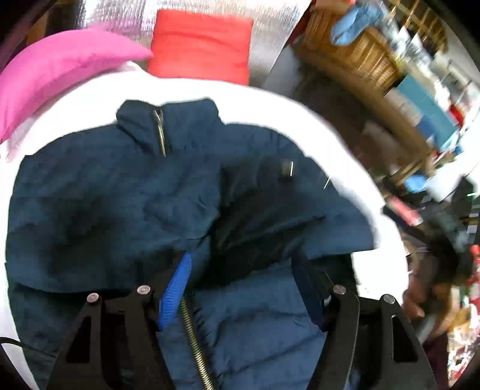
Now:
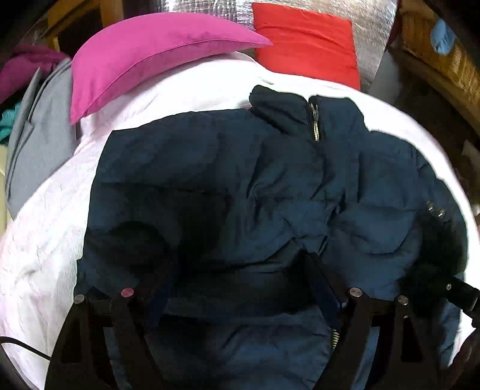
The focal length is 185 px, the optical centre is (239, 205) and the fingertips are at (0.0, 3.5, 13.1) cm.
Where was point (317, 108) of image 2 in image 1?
[162, 115]
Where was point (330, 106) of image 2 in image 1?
[177, 111]
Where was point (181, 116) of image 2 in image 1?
[66, 138]
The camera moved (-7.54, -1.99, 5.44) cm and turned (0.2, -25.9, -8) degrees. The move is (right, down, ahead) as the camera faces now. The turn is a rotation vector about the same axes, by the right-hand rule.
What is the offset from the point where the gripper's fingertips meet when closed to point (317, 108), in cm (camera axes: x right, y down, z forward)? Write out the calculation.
In image 1: (162, 115)
Lens distortion: too large to triangulate
Depth ≈ 17.0 cm
Right of the camera ≈ 8.6 cm
Down from the camera ≈ -10.7 cm
Offset = (right, down, depth) − fingertips = (8.6, -10.7, 17.0) − (0.0, 3.5, 13.1) = (8.6, -14.2, 3.9) cm
Between the fingers? no
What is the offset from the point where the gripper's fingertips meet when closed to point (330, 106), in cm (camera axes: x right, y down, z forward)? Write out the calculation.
In image 1: (177, 111)
Lens distortion: too large to triangulate
Depth ≈ 17.5 cm
Right of the camera ≈ 10.7 cm
Down from the camera ≈ -11.6 cm
Offset = (right, down, depth) − fingertips = (10.7, -11.6, 17.5) − (0.0, 3.5, 13.1) = (10.7, -15.1, 4.4) cm
Between the fingers? no
